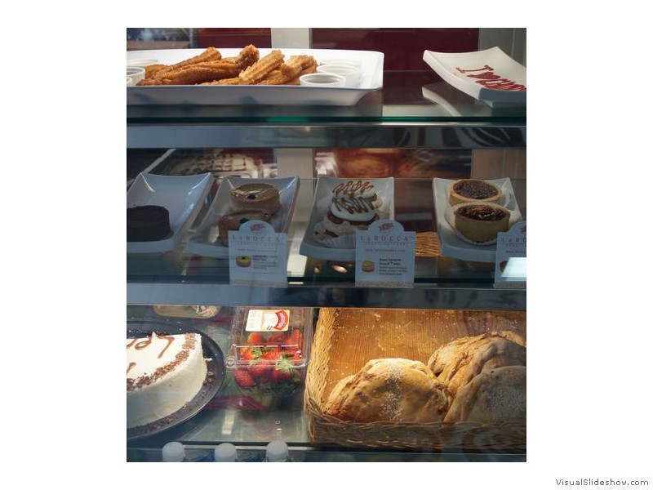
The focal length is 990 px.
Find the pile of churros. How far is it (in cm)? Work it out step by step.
Position in the image: (233, 69)
Opposite edges: (146, 73), (316, 65)
Span in the image = √((316 - 146)² + (73 - 65)²) = 170 px
True span ≈ 24.0 cm
Depth = focal length · true span / span in the image = 990 · 24.0 / 170 = 139.8 cm
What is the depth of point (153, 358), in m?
1.72
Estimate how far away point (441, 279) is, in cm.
142.5
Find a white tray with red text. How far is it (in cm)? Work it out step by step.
Position in the image: (481, 74)
Opposite edges: (423, 57), (525, 86)
Span in the image = √((525 - 423)² + (86 - 57)²) = 106 px
True span ≈ 15.1 cm
Depth = focal length · true span / span in the image = 990 · 15.1 / 106 = 141.0 cm
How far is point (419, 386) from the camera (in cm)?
158.4
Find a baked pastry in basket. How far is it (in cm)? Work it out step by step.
Position in the image: (390, 394)
Opposite edges: (328, 398), (447, 392)
Span in the image = √((447 - 328)² + (398 - 392)²) = 119 px
True span ≈ 19.1 cm
Depth = focal length · true span / span in the image = 990 · 19.1 / 119 = 158.9 cm
